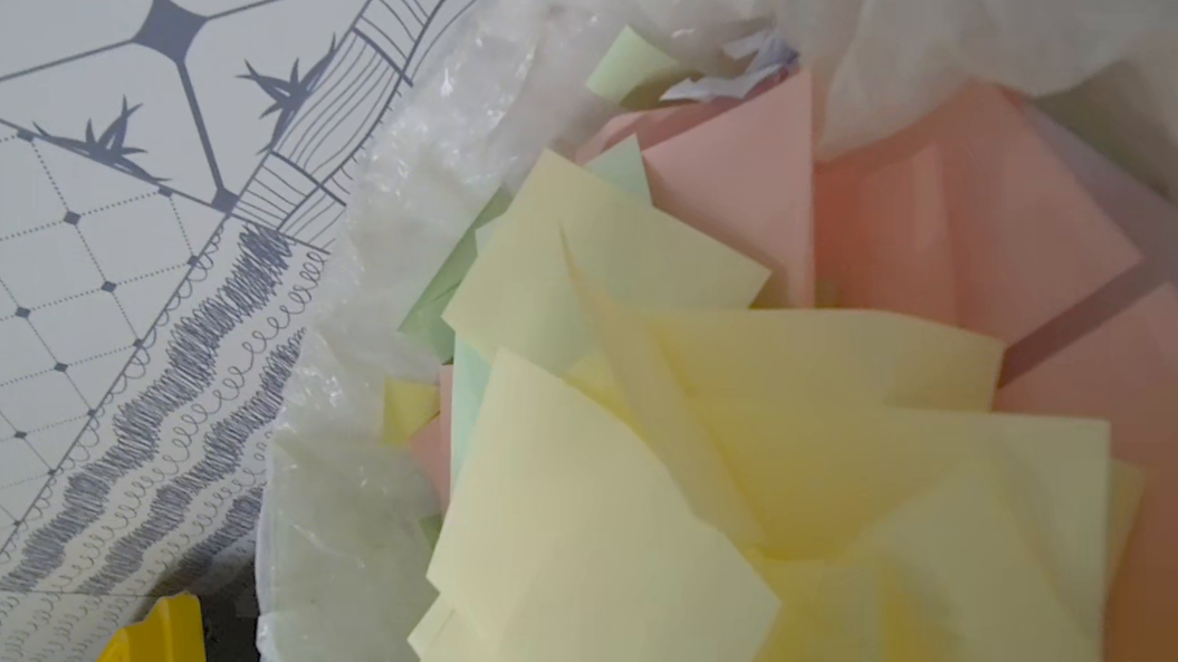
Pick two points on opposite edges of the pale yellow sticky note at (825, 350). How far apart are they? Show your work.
True size ~ 1.4 cm
Opposite edges: (823, 402), (827, 310)
Size in pixels = sqrt((827 - 823)**2 + (402 - 310)**2) = 92 px
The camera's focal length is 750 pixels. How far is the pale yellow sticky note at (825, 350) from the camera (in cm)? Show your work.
Depth = focal length * true size / size in pixels = 750 * 1.4 / 92 = 11.4 cm
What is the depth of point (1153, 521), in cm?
10.6
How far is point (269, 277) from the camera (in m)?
0.40
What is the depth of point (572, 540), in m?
0.13
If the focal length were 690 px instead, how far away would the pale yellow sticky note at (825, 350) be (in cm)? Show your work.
Depth = focal length * true size / size in pixels = 690 * 1.4 / 92 = 10.5 cm
